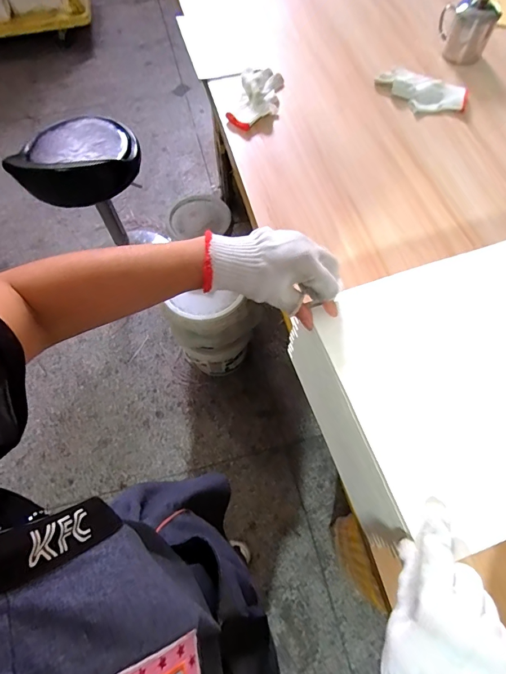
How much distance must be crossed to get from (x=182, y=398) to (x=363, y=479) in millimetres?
980

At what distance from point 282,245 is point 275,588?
44.22 inches

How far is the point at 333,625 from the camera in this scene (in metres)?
1.111

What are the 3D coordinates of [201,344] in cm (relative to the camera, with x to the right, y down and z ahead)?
(-15.3, 2.3, 115.8)

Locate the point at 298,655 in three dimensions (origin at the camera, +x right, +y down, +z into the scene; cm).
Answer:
(12.6, 88.8, 108.6)

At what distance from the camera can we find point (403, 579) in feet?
1.026

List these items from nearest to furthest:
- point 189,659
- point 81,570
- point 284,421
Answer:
point 81,570 < point 189,659 < point 284,421

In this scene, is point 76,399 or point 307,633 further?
point 76,399

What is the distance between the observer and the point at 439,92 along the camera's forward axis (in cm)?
82.1

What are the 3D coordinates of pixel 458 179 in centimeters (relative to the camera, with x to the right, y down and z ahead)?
(38.6, -29.7, 73.2)

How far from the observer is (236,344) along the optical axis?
1213 mm

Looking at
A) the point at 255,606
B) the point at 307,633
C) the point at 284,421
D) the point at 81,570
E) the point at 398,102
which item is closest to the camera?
the point at 81,570

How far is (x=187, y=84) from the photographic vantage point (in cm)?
217.2

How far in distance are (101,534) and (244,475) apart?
43.44 inches

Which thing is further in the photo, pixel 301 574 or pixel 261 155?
pixel 301 574

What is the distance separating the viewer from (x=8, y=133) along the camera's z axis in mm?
2026

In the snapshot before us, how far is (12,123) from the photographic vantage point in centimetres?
200.2

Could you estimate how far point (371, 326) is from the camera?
0.433 meters

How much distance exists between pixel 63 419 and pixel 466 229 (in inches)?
52.41

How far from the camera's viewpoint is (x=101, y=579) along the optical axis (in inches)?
9.22

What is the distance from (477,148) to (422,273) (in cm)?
50.9

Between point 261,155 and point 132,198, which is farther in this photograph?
point 132,198

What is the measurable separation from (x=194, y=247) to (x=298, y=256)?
3.98 inches
